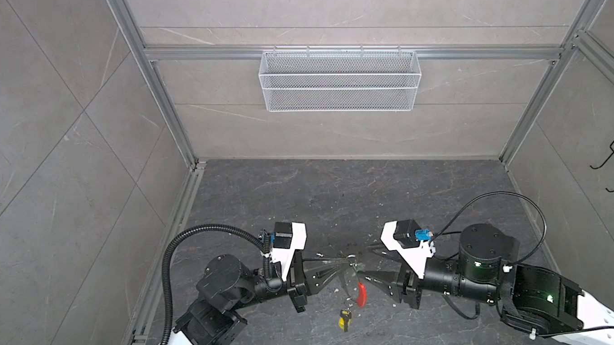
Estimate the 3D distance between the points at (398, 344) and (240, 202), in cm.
65.1
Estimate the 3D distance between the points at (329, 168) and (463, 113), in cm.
49.6
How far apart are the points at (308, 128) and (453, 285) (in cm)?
82.9
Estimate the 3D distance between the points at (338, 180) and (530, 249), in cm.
63.7
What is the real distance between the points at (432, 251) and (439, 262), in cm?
3.1
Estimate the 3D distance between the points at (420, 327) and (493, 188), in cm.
57.4
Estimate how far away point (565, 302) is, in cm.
42.1
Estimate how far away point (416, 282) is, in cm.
47.1
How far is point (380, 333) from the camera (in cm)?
84.1
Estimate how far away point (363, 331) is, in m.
0.84
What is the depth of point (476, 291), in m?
0.46
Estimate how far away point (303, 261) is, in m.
0.54
